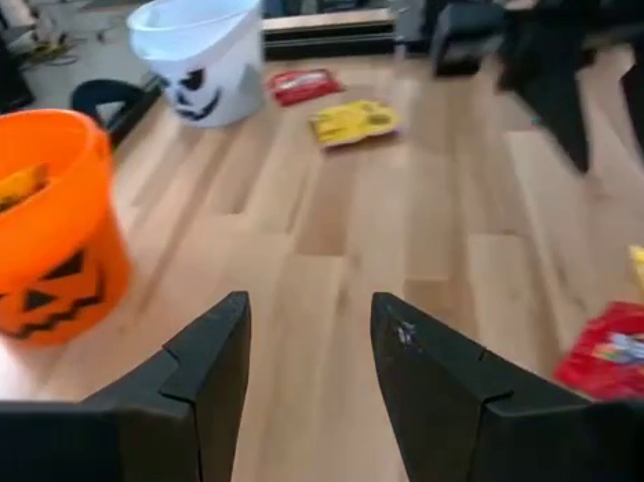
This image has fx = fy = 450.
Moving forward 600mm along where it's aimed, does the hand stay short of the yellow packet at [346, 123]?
No
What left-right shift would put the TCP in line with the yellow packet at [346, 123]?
62mm to the right
